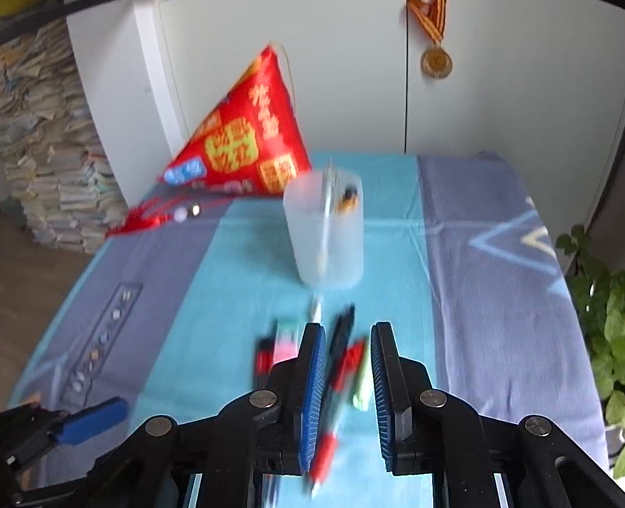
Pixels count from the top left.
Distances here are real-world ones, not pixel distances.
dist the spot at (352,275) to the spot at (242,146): 203 mm
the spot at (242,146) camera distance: 394 mm
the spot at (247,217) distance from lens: 435 mm
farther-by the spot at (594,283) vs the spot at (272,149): 85 mm
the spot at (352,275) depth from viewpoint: 330 mm
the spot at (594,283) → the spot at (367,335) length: 512 mm
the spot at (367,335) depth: 294 mm
